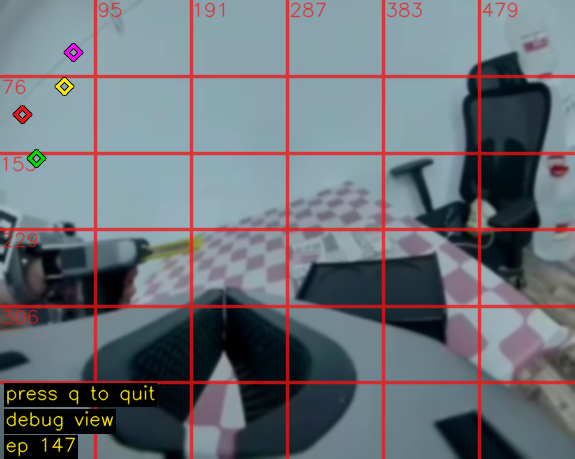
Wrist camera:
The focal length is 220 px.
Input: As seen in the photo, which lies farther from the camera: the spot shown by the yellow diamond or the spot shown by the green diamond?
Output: The spot shown by the green diamond.
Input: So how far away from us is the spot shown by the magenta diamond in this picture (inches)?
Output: 25.6 in.
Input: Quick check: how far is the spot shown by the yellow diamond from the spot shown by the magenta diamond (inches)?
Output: 9.1 in.
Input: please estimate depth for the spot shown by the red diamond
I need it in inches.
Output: 28.1 in.
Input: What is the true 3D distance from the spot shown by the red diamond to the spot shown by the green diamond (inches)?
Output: 14.9 in.
